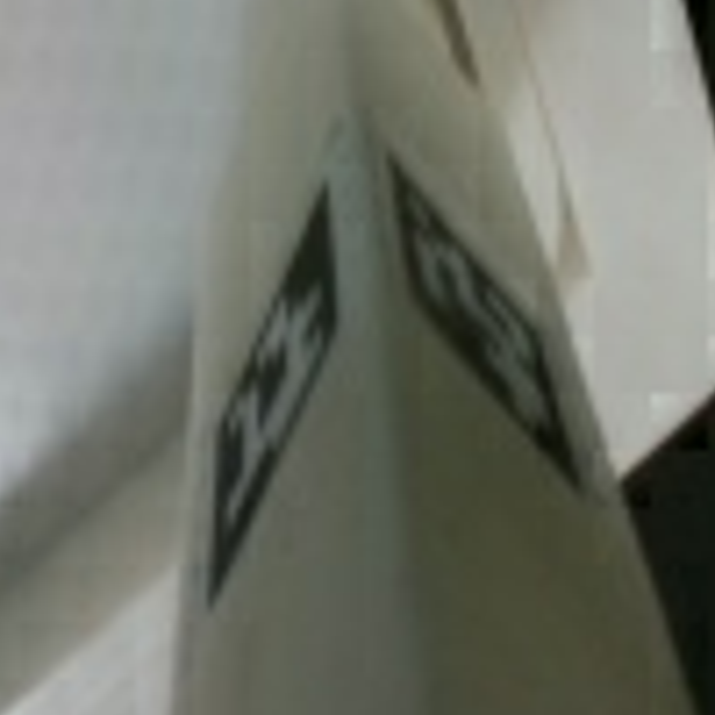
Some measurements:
<question>What's the depth of pixel x=225, y=496 in this frame? A rough figure will do.</question>
<answer>The distance between the lens and pixel x=225, y=496 is 11cm.</answer>
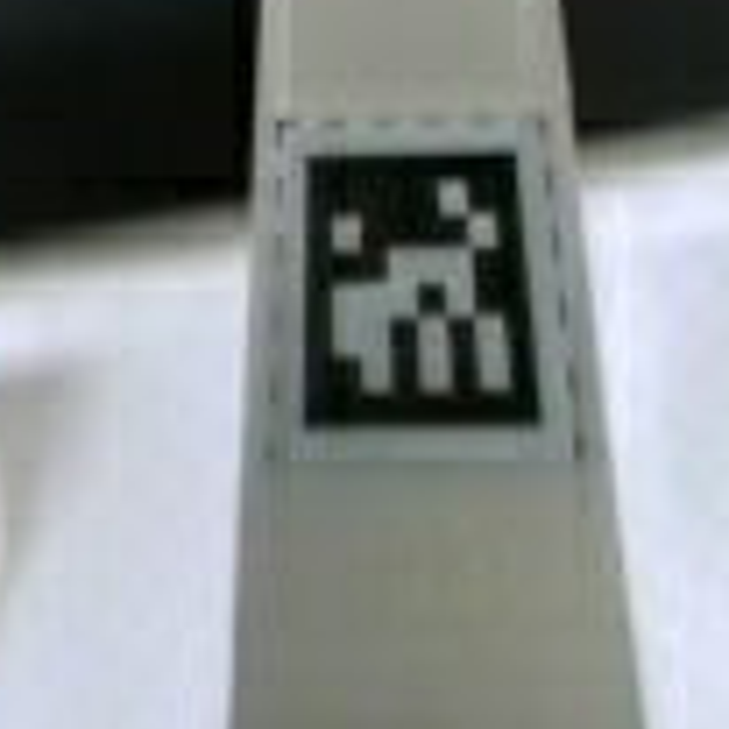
<question>What's the depth of pixel x=38, y=520 in this frame? A rough figure will do.</question>
<answer>The distance between the lens and pixel x=38, y=520 is 19cm.</answer>
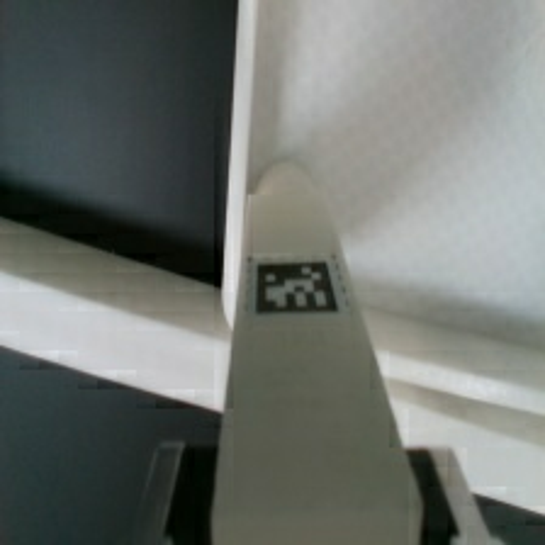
<question>What's the depth of pixel x=310, y=181 in this frame? A rough figure will do.</question>
<answer>The distance between the lens and pixel x=310, y=181 is 17cm.</answer>
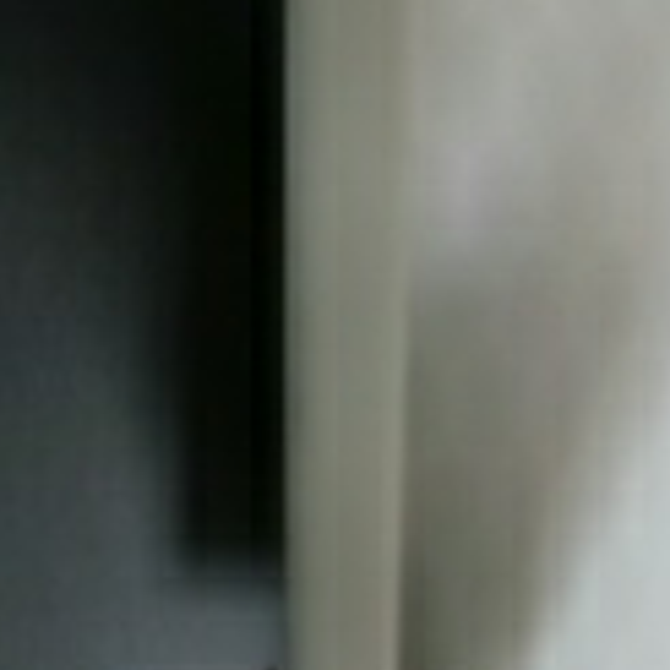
<question>What's the depth of pixel x=144, y=128 in this frame? A rough figure will do.</question>
<answer>The distance between the lens and pixel x=144, y=128 is 8cm.</answer>
